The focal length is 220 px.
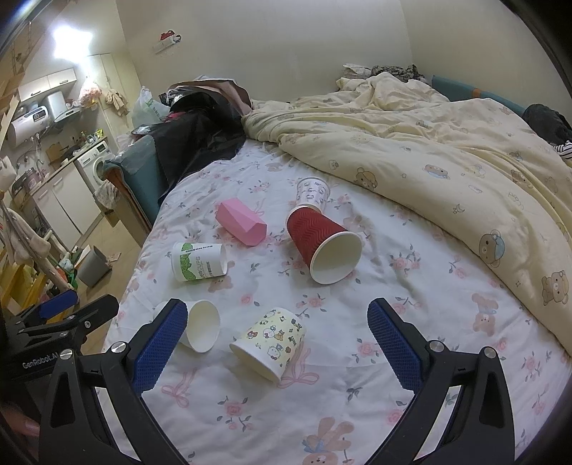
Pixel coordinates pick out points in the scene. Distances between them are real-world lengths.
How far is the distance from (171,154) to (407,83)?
44.94 inches

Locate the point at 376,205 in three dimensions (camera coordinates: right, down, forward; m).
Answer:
(0.195, -0.063, 0.399)

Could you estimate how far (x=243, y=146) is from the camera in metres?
0.844

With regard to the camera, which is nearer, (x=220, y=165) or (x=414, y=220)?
(x=414, y=220)

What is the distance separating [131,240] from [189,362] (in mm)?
1550

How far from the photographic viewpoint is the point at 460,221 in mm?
257

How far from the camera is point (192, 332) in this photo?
0.794 ft

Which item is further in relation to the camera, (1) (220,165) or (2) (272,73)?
(2) (272,73)

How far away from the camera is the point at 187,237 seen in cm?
46.6

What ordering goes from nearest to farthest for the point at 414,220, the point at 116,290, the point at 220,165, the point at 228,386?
the point at 228,386 → the point at 414,220 → the point at 220,165 → the point at 116,290

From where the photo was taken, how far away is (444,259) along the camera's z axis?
0.271 meters

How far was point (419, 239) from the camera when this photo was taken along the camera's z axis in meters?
0.311

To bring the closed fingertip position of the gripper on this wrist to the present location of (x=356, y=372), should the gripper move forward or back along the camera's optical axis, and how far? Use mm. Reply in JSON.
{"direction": "forward", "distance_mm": 81}

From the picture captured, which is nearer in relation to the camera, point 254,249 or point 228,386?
point 228,386

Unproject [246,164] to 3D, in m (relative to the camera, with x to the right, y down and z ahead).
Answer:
(-0.096, -0.235, 0.669)

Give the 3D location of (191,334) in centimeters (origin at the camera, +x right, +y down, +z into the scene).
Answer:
(-10.6, 11.9, 24.0)

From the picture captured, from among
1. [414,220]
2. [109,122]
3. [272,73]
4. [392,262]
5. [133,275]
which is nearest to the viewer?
[392,262]

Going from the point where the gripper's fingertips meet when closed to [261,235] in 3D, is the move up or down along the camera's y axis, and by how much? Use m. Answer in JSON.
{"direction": "up", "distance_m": 0.041}

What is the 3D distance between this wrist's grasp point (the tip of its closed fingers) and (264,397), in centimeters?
17.2

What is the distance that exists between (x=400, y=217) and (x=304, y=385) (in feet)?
1.050

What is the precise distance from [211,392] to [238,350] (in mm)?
88

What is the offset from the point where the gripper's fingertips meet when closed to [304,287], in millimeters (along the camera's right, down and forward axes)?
(39, 37, 191)

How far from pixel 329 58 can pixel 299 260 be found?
1441 mm

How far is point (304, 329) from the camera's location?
242 mm

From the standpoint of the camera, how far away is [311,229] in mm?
313

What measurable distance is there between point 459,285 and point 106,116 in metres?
3.377

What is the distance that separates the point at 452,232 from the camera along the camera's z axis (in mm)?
283
